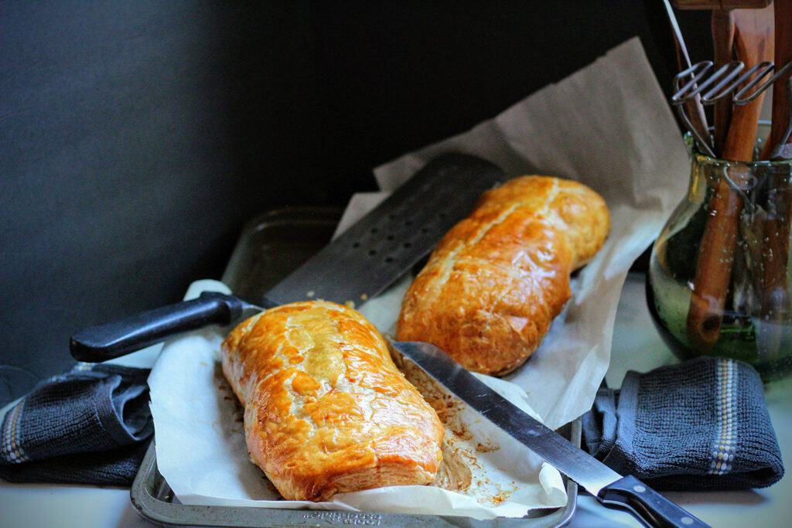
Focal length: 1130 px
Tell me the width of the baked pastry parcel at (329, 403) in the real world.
109 mm

